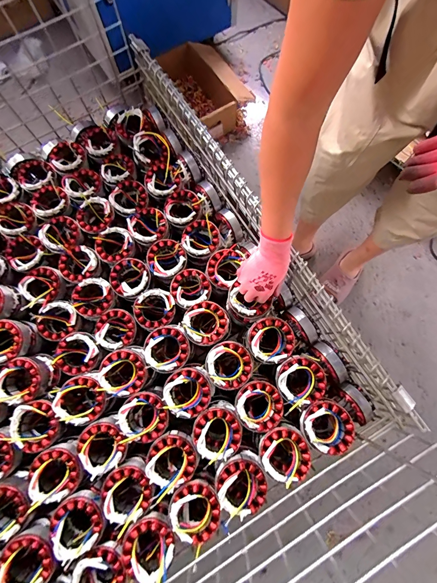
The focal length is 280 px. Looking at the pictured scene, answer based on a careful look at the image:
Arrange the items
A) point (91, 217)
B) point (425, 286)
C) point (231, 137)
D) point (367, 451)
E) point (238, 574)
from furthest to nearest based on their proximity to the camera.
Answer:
1. point (231, 137)
2. point (425, 286)
3. point (91, 217)
4. point (367, 451)
5. point (238, 574)

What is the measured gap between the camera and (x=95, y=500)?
0.482m

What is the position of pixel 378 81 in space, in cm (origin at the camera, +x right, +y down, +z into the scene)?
(25.3, -33.2, 44.7)

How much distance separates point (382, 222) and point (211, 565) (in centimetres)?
79.6

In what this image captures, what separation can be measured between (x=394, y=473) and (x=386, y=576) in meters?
0.140

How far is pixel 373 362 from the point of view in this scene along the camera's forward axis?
461mm

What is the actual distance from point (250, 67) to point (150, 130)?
2.639 feet

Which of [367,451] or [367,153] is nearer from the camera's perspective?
[367,451]

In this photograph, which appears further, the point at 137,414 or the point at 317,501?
the point at 137,414

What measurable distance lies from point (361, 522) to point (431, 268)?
97.2 centimetres

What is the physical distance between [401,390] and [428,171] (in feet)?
1.078

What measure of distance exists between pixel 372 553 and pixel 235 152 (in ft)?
3.836

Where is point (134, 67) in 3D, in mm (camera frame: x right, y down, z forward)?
(-208, -559, 706)

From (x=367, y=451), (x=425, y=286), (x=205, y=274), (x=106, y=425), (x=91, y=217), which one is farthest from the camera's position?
(x=425, y=286)

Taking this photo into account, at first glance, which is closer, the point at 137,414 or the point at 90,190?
the point at 137,414

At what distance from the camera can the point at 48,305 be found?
2.019 ft

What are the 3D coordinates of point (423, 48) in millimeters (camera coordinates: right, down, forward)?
(296, -351, 408)

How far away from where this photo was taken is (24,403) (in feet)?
1.722

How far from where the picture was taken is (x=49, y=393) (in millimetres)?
550

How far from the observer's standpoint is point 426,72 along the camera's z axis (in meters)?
0.425

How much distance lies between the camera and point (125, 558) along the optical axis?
454mm

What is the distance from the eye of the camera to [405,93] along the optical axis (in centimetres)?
45.2

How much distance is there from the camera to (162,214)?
0.659m
